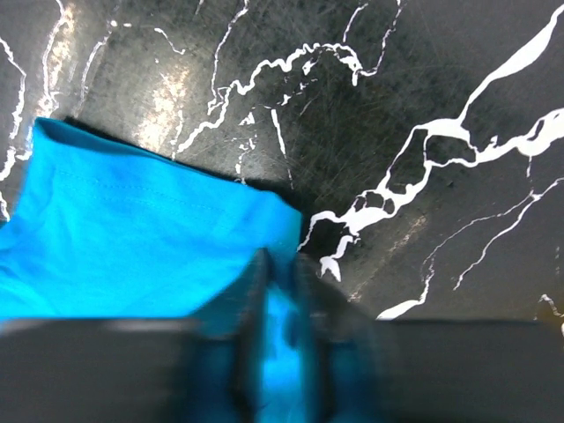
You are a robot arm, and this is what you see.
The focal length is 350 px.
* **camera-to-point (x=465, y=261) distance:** 6 in
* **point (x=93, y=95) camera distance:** 5 in
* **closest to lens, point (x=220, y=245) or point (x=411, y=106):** Point (x=411, y=106)
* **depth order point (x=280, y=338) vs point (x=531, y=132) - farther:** Point (x=280, y=338)
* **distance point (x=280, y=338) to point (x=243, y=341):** 4 in
